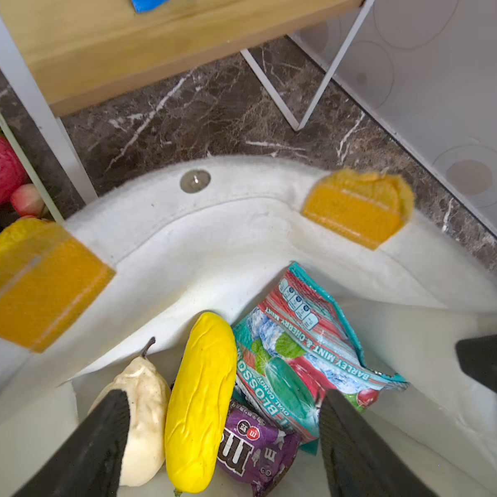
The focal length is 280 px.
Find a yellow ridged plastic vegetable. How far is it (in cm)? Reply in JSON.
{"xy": [199, 430], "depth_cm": 20.7}
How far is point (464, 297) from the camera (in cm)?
12.0
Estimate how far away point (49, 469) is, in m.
0.06
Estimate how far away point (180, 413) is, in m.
0.21
